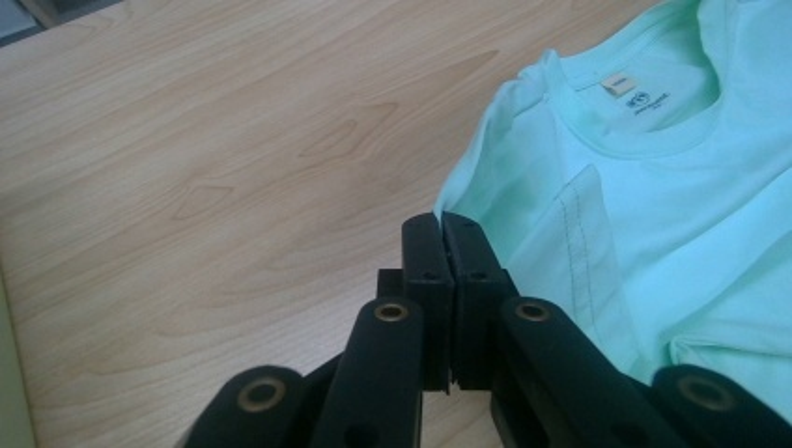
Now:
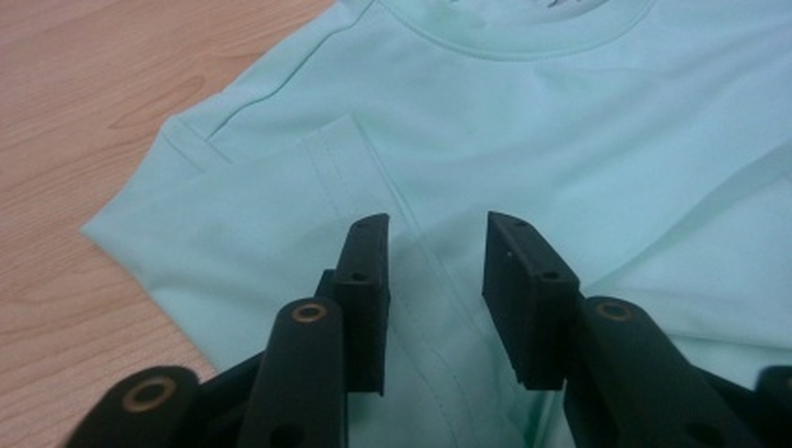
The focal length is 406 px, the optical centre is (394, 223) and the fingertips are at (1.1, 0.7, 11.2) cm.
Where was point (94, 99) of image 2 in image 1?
[283, 137]
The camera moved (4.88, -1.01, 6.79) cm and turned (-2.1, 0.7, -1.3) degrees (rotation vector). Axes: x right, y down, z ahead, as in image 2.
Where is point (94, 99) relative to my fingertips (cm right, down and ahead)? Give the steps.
Match in image 1: (283, 137)
Lens distortion: small
Without the rotation = (283, 137) rotated by (2.1, -0.7, 1.3) degrees = (279, 118)
Disparity in x = 279 - 94 = 185 px
Pixels from centre = 279 - 394 = -115 px
Depth = (focal length · move right - pixels from centre · move ahead) / disparity = (406 · 4.88 - (-115) · 6.79) / 185 = (1981.28 - (-780.85)) / 185 = 2762.13 / 185 = 14.9 cm
Right of the camera ≈ -11.2 cm
Down from the camera ≈ -4.6 cm
From the fingertips = (right, down, depth) - fingertips = (-11.2, -4.6, 14.9) - (1.1, 0.7, 11.2) = (-12.3, -5.3, 3.7) cm
Is that point where the fingertips would close? no
